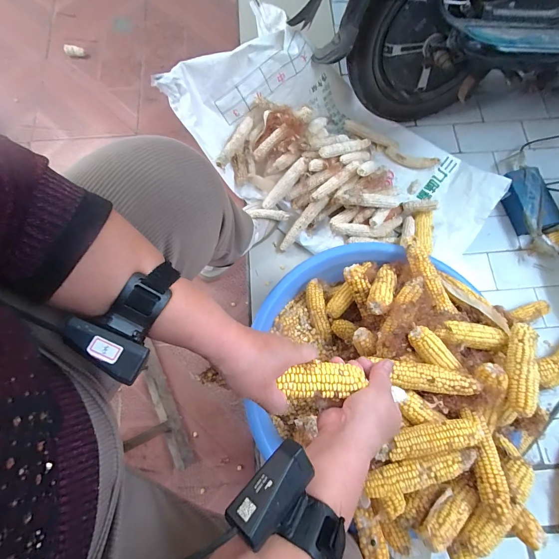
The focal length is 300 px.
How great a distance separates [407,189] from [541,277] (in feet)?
1.28

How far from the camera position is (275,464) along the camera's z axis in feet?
0.78

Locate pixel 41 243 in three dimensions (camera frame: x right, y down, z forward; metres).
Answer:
(-0.175, -0.027, 0.223)

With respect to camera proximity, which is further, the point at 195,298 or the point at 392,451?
the point at 392,451

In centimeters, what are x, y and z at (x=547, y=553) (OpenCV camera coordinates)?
(54.0, 55.3, 61.3)

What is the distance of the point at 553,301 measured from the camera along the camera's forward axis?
73.0 cm

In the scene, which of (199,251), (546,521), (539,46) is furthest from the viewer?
(546,521)

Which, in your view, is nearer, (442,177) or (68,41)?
(442,177)

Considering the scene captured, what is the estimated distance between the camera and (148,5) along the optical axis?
896 mm

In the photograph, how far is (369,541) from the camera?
17.35 inches

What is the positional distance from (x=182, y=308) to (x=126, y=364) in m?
0.06

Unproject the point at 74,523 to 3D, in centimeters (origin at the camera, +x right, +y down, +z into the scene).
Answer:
(-15.2, 18.0, 22.4)

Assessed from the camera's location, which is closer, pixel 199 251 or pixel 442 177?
pixel 199 251

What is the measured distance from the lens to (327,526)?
0.763 ft

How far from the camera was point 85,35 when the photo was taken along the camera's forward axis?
0.92 metres

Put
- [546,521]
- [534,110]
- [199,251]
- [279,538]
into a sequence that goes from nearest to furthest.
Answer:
[279,538]
[199,251]
[546,521]
[534,110]

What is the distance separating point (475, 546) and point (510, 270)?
60.5cm

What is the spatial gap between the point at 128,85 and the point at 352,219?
30.55 inches

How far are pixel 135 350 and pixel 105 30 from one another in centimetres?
111.7

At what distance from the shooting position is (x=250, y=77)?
73.2cm

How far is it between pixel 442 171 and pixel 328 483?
32.33 inches

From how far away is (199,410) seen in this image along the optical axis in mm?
668

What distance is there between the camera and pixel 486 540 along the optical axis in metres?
0.40
